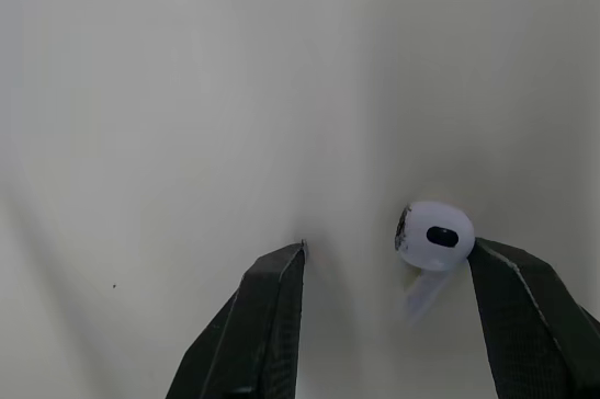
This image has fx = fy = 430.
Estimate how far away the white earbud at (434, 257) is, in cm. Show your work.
Real span ≈ 1.3 cm
Edges: (407, 262), (469, 251)
Span in the image = √((469 - 407)² + (262 - 251)²) = 63 px
Depth = focal length · real span / span in the image = 430 · 1.3 / 63 = 8.9 cm
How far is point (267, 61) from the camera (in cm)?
8.8
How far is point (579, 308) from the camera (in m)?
0.068
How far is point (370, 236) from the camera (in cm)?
10.0
